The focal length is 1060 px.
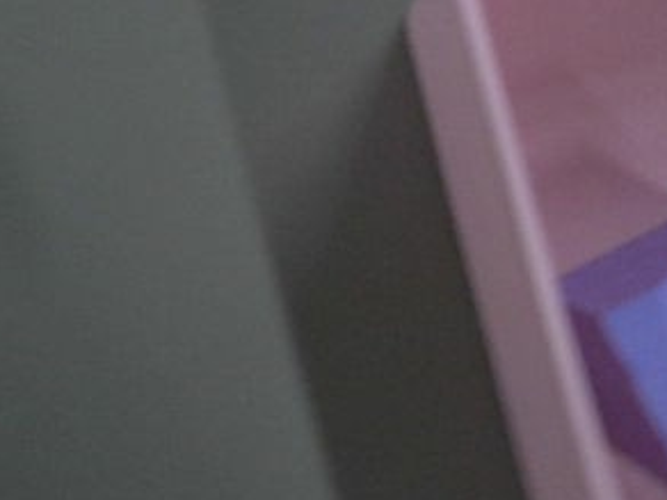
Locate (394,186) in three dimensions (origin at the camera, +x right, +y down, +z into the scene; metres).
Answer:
(0.019, -0.020, 0.335)

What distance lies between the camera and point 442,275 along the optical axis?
0.339m

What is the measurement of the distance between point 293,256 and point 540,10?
0.110m

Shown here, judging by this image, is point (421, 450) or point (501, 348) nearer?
point (501, 348)

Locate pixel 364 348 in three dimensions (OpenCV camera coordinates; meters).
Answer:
(0.010, 0.031, 0.339)

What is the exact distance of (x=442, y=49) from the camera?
0.923 feet

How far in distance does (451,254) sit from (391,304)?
0.025 meters

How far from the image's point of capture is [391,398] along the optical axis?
341mm

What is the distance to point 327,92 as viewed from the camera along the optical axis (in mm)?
330

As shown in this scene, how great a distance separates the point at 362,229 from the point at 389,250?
0.011 metres

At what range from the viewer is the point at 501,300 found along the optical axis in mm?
297

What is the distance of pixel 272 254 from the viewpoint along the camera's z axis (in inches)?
13.16

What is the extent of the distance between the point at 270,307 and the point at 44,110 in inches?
3.67

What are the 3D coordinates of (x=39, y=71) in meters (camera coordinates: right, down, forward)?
(-0.091, -0.055, 0.324)

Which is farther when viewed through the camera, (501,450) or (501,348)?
(501,450)

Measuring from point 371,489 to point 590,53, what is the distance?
0.155 m

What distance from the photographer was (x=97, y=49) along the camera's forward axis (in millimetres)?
324

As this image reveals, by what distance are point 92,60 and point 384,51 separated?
9.1cm

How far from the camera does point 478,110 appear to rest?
0.834ft

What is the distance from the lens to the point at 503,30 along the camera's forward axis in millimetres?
330
